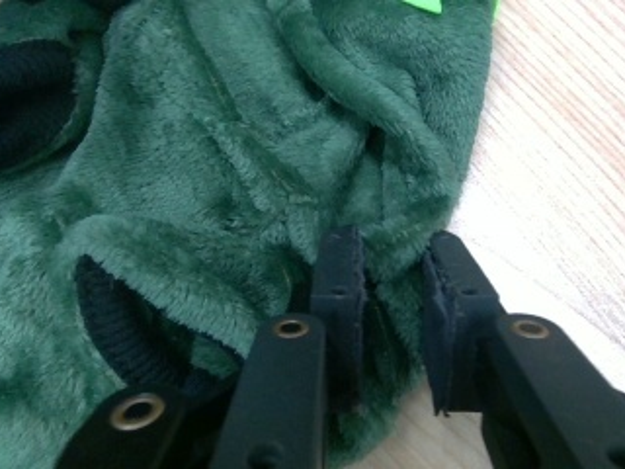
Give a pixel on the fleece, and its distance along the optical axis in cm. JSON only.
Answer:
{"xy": [219, 145], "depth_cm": 10.2}

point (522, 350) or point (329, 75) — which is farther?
point (329, 75)

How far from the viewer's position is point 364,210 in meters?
0.10

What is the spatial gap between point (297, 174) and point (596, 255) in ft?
0.26

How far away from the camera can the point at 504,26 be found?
0.12 m

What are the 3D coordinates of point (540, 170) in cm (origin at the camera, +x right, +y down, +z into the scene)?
(6.2, -1.7, 11.0)

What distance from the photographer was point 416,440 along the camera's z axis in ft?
0.31

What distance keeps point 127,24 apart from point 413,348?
4.05 inches

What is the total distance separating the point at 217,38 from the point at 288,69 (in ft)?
0.07

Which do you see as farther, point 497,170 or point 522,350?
point 497,170

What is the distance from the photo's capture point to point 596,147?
10.8 cm

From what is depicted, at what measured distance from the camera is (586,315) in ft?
0.33

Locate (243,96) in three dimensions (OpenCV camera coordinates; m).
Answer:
(-0.017, -0.035, 0.109)

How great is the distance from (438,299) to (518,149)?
2.36 inches

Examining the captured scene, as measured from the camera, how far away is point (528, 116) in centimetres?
11.3

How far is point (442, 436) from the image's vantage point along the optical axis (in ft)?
0.32

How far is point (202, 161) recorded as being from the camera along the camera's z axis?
102mm

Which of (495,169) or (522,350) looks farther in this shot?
(495,169)
